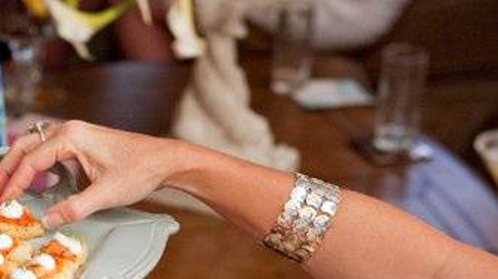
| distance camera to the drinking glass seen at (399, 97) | 228 centimetres. |
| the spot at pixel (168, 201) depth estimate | 215 centimetres. |
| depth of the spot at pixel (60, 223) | 149 centimetres. |
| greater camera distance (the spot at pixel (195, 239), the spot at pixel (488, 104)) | The spot at pixel (488, 104). |
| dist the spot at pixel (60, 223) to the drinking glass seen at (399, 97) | 92 centimetres. |
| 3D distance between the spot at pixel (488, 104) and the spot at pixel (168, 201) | 114 centimetres. |
